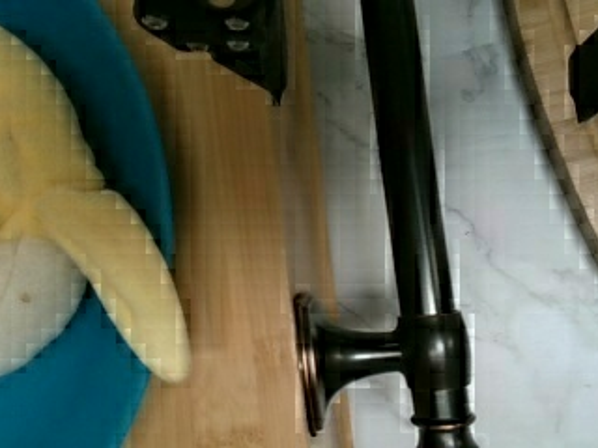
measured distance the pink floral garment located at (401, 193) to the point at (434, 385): Not in frame
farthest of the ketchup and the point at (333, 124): Not in view
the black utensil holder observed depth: Black utensil holder not visible
